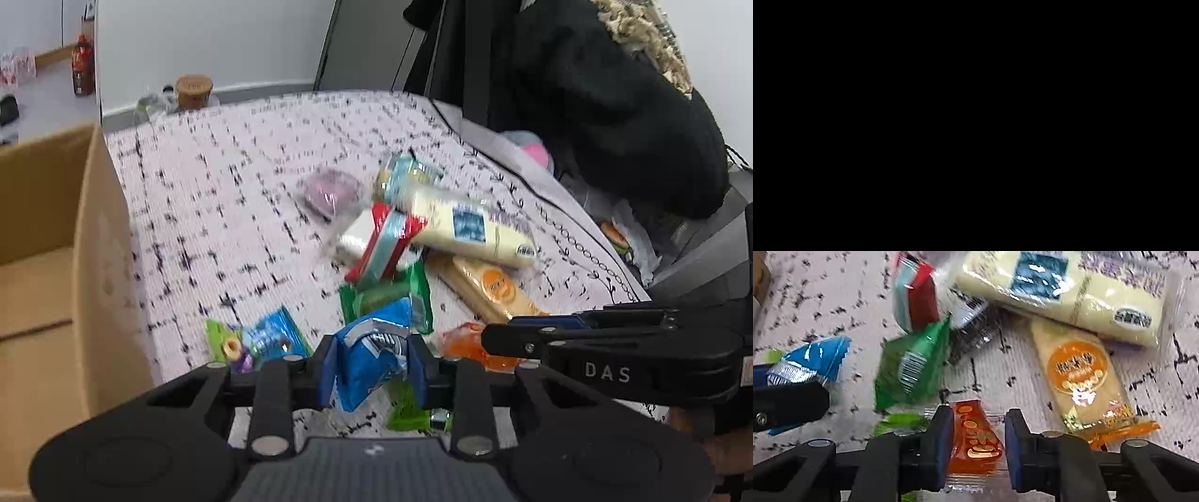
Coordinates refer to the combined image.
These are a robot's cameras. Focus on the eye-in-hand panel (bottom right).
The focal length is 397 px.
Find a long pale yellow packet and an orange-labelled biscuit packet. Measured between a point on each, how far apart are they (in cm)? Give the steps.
Long pale yellow packet: pixel (1065, 289), depth ≈ 20.3 cm
Orange-labelled biscuit packet: pixel (1080, 379), depth ≈ 19.4 cm
Difference across the image ≈ 4.7 cm
Depth difference = 20.3 - 19.4 = 0.9 cm
Distance = sqrt(difference across the image^2 + depth difference^2) = sqrt(4.7^2 + 0.9^2) = 4.8 cm
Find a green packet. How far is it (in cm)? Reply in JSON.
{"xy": [909, 369], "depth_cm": 20.4}
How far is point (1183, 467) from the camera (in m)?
0.074
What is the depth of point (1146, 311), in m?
0.187
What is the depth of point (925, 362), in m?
0.206
